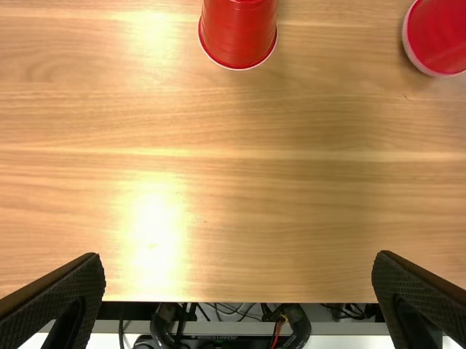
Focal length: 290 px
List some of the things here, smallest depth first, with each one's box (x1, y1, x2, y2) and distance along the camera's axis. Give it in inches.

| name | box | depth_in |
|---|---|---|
| red plastic cup | [199, 0, 279, 70] | 11.1 |
| red plastic cup | [402, 0, 466, 77] | 11.5 |

